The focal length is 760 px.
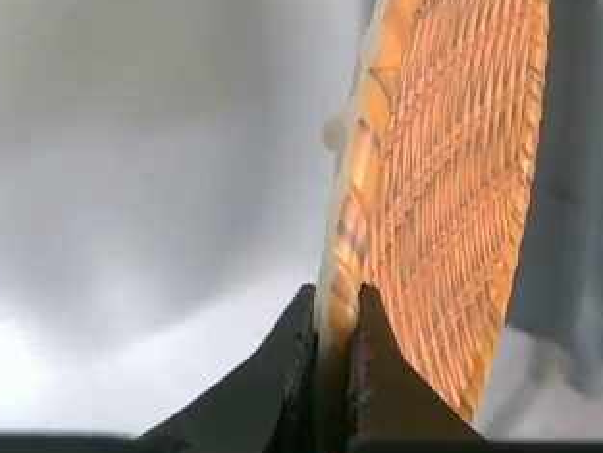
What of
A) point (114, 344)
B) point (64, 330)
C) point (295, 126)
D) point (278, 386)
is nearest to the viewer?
point (278, 386)

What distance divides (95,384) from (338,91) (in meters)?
0.196

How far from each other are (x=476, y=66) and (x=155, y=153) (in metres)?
0.163

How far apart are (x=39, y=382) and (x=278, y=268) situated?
0.456ft

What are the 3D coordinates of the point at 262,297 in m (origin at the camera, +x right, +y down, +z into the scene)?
(-0.019, 0.036, 0.388)

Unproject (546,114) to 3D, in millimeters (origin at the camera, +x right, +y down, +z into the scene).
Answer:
(118, -54, 355)

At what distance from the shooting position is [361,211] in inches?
4.52

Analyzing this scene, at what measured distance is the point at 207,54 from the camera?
1.077 feet

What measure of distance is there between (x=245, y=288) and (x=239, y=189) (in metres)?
0.050

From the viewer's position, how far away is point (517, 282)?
0.395 metres

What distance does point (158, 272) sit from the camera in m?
0.329

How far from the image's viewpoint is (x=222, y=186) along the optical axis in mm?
350

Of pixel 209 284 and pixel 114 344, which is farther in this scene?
pixel 209 284

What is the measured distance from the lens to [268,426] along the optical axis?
0.265 ft

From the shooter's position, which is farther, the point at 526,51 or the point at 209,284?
the point at 209,284

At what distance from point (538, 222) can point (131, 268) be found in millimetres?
198

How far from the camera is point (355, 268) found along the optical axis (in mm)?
117

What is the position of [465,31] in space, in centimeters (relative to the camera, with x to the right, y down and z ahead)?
(4.0, -4.7, 18.0)

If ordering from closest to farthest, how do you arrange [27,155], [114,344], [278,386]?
[278,386]
[27,155]
[114,344]

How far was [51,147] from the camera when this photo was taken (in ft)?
0.907

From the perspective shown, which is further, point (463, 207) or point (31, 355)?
point (31, 355)

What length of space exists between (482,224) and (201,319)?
0.175 meters

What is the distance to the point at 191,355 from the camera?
1.161 ft
